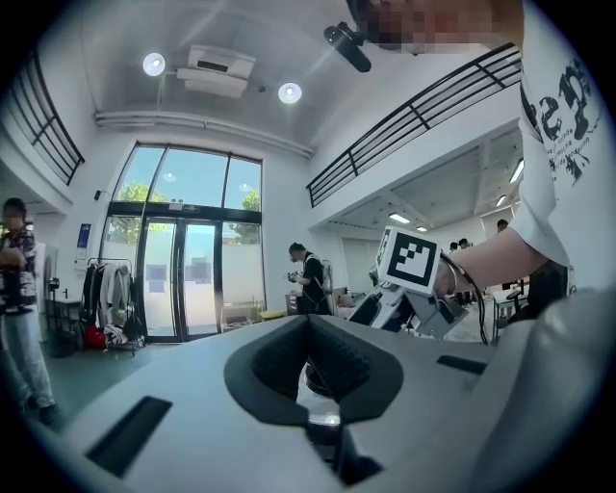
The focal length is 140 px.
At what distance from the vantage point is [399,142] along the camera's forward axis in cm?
246.3

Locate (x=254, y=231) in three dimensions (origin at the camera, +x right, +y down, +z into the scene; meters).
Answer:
(-1.577, -0.448, 4.117)

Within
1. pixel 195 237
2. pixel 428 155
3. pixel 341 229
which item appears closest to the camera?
pixel 428 155

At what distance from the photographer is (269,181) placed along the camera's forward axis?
4342 mm

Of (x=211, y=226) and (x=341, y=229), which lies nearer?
(x=211, y=226)

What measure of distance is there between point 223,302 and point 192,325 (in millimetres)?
1017

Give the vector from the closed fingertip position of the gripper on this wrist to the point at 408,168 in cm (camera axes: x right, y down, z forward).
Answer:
(194.4, -156.9, 218.5)

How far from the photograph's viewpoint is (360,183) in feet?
10.518

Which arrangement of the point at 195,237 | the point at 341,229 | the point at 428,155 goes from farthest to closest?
the point at 341,229 > the point at 195,237 > the point at 428,155

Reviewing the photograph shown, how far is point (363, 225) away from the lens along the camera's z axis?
5548 millimetres

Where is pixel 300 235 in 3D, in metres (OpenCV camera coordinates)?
(-0.234, -0.361, 4.593)

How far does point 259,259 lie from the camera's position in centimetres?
402.5

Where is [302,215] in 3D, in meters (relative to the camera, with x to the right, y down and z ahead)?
(-0.180, -1.051, 4.751)

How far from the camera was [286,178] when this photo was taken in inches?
183.76

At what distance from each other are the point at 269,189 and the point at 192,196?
2292 mm

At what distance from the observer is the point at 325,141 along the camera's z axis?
4.298 meters

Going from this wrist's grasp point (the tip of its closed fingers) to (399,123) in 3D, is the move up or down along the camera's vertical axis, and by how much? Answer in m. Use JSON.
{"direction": "up", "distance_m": 2.807}

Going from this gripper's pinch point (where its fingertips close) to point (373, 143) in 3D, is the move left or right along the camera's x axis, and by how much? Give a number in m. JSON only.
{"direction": "right", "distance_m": 1.610}

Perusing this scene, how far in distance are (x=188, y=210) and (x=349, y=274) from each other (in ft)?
18.552

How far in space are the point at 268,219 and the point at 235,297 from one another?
235.9 cm

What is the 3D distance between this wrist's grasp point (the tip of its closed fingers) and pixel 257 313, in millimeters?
3969

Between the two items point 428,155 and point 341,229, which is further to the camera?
point 341,229

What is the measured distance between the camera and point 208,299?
10.293 feet

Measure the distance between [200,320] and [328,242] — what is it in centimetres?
451.5

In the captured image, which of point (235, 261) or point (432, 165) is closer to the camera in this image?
point (432, 165)

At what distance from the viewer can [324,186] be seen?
171.41 inches

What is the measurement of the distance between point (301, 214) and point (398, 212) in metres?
3.301
